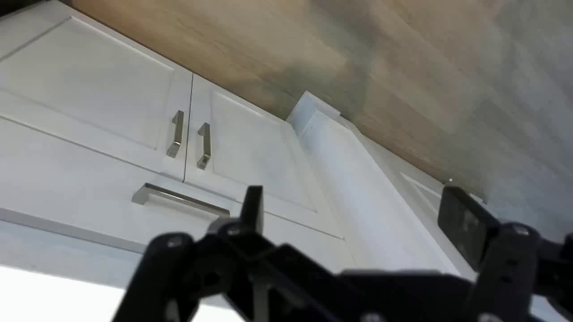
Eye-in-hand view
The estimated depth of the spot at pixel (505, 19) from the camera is 1241 millimeters.
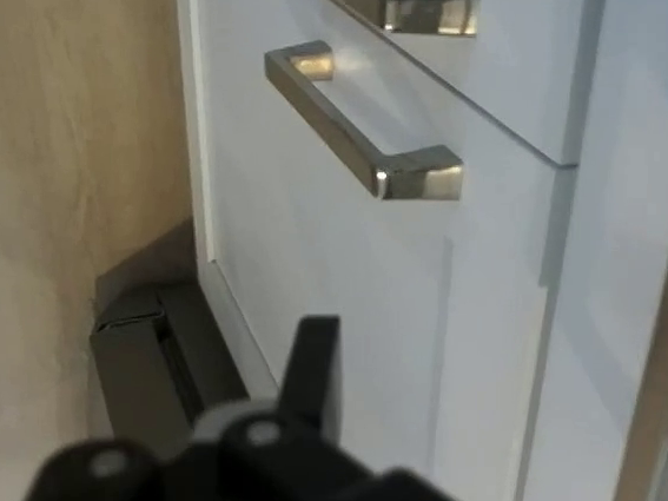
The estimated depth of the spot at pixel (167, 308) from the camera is 944 millimeters.
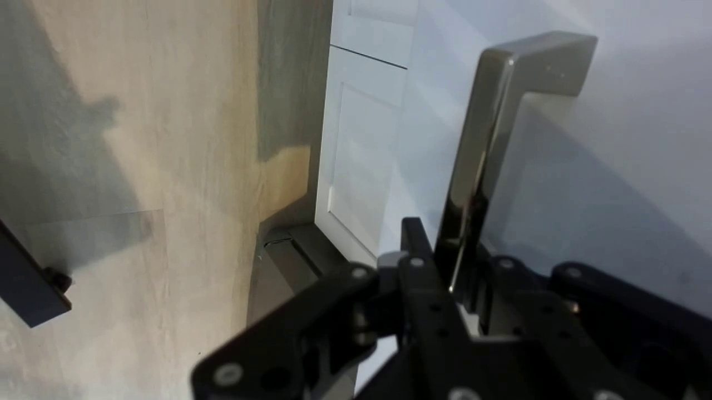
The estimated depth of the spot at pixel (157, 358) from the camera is 1005 millimeters.
